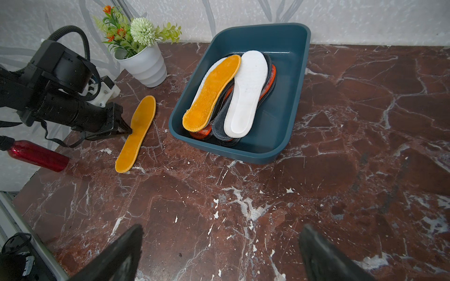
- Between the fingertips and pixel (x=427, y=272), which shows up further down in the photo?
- pixel (x=427, y=272)
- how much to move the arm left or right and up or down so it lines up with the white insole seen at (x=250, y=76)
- 0.070 meters to the right, 0.049 meters up
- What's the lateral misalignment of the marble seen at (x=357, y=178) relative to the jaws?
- 0.233 meters to the right
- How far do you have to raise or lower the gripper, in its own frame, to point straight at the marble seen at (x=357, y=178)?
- 0.085 meters down
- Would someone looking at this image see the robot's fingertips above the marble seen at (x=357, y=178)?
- no
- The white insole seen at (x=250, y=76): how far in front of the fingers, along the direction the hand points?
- 0.334 meters
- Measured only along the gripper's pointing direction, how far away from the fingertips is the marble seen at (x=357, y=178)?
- 0.155 meters
